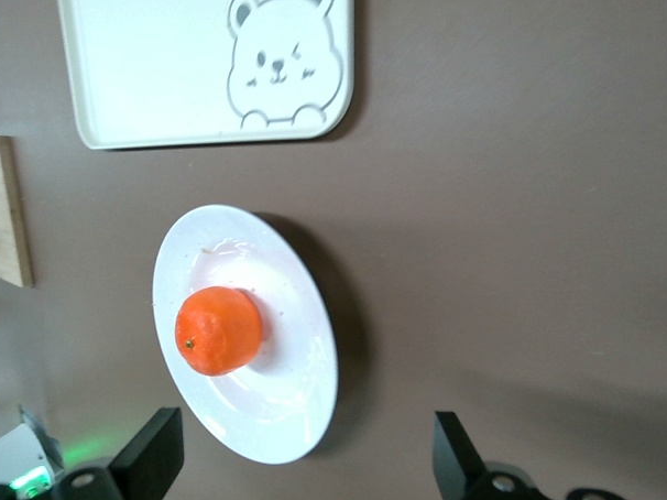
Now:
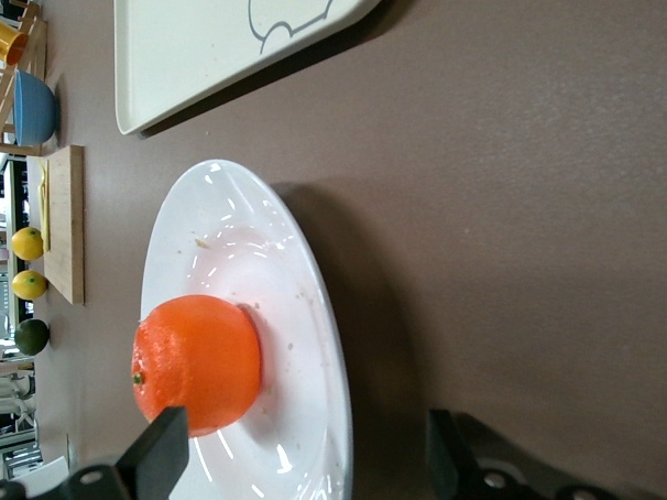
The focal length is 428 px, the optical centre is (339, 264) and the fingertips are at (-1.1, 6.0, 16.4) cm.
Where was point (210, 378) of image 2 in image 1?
[238, 338]
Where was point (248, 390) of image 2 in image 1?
[256, 342]
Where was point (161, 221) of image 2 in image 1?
[171, 236]
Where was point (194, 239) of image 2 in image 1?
[199, 248]
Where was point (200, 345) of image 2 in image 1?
[230, 320]
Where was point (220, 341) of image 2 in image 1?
[240, 316]
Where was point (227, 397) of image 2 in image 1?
[247, 347]
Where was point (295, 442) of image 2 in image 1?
[289, 368]
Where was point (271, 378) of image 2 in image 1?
[268, 332]
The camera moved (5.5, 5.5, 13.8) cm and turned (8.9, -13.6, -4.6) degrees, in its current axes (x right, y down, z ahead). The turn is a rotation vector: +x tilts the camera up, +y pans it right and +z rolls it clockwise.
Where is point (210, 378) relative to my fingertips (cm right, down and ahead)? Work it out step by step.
Match in image 1: (238, 338)
Lens distortion: small
Corrected for the turn = (238, 338) rotated by (-8.9, 13.6, 4.6) degrees = (331, 401)
Shift in x = 331 - 210 = 121 px
Pixels from centre = 331 - 339 = -8 px
Depth = (focal length * move right - pixels from centre * move ahead) / shift = (428 * 5.5 - (-8) * 13.8) / 121 = (2354 - (-110.4)) / 121 = 2464.4 / 121 = 20.4 cm
Right of the camera = (x - centre x) * depth / focal length = (210 - 339) * 20.4 / 428 = -6.1 cm
Down from the camera = (y - centre y) * depth / focal length = (378 - 264) * 20.4 / 428 = 5.4 cm
From the fingertips = (right, down, depth) - fingertips = (-6.1, 5.4, 20.4) - (-1.1, 6.0, 16.4) = (-5.0, -0.6, 4.0) cm
Would the fingertips close on that exact spot? no
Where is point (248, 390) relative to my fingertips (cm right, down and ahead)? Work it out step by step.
Match in image 1: (256, 342)
Lens distortion: small
Corrected for the turn = (256, 342) rotated by (-8.9, 13.6, 4.6) degrees = (349, 408)
Shift in x = 349 - 248 = 101 px
Pixels from centre = 349 - 339 = 10 px
Depth = (focal length * move right - pixels from centre * move ahead) / shift = (428 * 5.5 - 10 * 13.8) / 101 = (2354 - 138) / 101 = 2216 / 101 = 21.9 cm
Right of the camera = (x - centre x) * depth / focal length = (248 - 339) * 21.9 / 428 = -4.7 cm
Down from the camera = (y - centre y) * depth / focal length = (390 - 264) * 21.9 / 428 = 6.4 cm
From the fingertips = (right, down, depth) - fingertips = (-4.7, 6.4, 21.9) - (-1.1, 6.0, 16.4) = (-3.6, 0.4, 5.5) cm
Would the fingertips close on that exact spot? no
